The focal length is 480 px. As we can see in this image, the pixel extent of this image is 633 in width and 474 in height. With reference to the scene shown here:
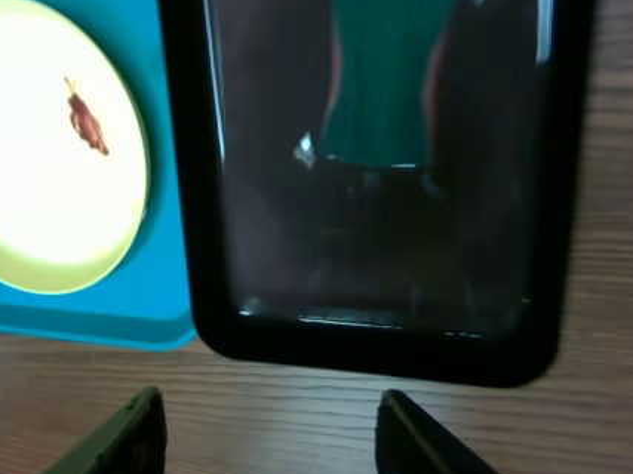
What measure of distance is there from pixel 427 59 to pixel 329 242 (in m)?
0.11

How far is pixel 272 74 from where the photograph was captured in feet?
0.86

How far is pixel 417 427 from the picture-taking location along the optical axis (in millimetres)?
77

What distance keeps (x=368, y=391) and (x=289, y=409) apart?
57mm

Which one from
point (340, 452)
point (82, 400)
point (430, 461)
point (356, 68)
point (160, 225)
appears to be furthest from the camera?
point (82, 400)

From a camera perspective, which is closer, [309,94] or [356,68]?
[356,68]

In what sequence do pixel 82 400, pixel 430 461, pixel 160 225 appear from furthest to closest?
pixel 82 400, pixel 160 225, pixel 430 461

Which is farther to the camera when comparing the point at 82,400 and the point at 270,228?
the point at 82,400

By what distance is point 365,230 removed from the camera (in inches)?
10.90

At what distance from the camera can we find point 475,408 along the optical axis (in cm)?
29.8

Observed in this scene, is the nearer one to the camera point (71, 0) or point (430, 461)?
point (430, 461)

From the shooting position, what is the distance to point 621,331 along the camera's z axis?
26.8 centimetres

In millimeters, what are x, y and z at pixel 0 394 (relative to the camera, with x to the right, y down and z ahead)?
(-269, 135, 383)

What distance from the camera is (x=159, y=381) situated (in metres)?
0.34

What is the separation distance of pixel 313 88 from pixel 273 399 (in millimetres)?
204

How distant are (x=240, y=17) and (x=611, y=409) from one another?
0.30 m

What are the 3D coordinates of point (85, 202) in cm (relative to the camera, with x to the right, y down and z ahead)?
(-15.3, -2.3, 30.5)

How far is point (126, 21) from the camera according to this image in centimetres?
26.8

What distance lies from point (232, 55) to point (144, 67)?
0.06m

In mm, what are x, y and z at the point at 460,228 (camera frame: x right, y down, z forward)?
(76, -4, 267)

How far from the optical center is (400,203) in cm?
26.9

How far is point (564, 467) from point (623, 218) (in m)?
0.15

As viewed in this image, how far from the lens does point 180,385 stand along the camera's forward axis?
13.40 inches
